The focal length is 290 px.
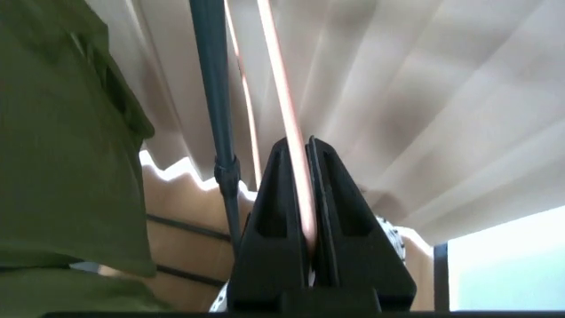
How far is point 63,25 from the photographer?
1.153ft

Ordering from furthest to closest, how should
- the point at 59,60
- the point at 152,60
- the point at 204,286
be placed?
the point at 204,286 → the point at 152,60 → the point at 59,60

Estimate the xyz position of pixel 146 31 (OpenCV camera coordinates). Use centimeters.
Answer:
(-21.4, -20.0, 45.2)

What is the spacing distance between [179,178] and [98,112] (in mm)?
720

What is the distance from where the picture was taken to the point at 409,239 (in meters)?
1.165

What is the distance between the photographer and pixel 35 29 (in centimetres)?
31.4

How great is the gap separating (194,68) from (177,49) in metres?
0.052

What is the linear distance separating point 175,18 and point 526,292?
102.7 centimetres

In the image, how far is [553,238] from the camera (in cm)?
71.0

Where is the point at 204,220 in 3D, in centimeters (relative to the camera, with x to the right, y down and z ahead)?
(-28.4, 22.7, 106.2)

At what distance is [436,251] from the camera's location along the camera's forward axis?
1.140 metres

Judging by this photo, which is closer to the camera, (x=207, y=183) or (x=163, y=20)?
(x=163, y=20)

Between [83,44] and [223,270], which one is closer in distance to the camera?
[83,44]

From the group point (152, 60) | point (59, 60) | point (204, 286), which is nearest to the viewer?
point (59, 60)

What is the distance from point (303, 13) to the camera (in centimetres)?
37.7

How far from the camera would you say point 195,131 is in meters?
0.759

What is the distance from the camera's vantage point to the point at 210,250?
3.355 ft

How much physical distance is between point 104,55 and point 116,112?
3.88 inches

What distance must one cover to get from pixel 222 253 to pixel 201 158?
1.160ft

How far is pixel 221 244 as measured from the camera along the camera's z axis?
1037mm

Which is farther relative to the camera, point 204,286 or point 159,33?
point 204,286

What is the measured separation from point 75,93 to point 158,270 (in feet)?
2.560

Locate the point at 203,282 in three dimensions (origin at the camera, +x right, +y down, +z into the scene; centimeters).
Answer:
(-26.6, 42.1, 97.9)
